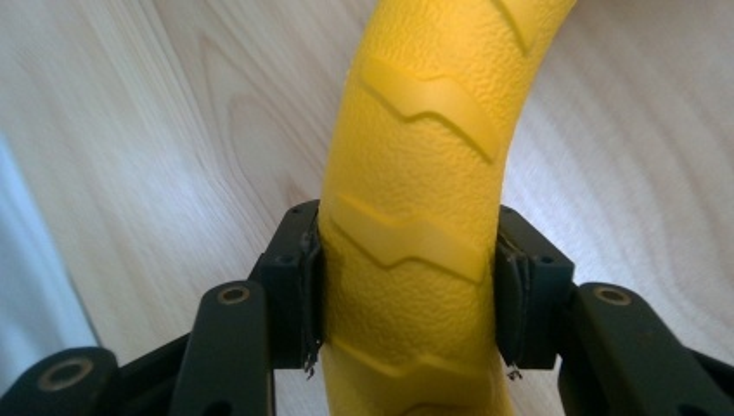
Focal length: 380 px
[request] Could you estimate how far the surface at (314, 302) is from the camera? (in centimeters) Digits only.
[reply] 8.0
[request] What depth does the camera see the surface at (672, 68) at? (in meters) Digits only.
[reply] 0.126
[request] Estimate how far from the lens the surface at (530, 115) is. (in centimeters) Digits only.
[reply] 13.2
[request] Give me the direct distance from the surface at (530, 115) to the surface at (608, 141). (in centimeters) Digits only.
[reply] 2.7
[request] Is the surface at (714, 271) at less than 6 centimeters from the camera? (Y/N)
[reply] N
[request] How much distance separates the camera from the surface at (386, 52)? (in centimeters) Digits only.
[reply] 7.2
